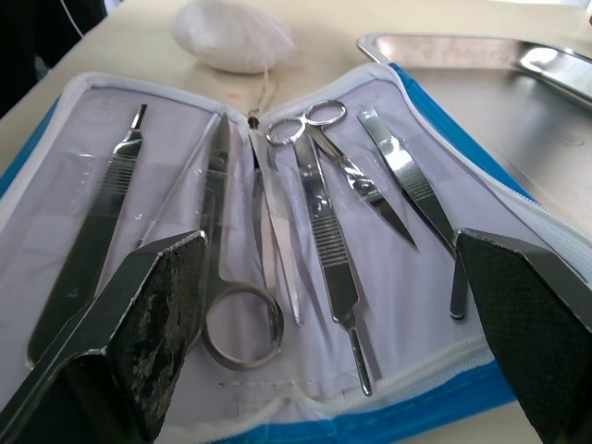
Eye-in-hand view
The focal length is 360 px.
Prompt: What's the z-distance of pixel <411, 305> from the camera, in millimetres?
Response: Approx. 121 mm.

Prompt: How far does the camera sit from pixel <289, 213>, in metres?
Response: Approx. 0.152 m.

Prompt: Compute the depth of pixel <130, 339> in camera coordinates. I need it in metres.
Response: Approx. 0.059 m.

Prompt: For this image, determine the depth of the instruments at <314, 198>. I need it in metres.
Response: Approx. 0.158 m.

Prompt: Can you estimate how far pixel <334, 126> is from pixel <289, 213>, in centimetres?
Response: Approx. 7.1 cm.

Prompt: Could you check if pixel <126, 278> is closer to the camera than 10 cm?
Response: Yes.

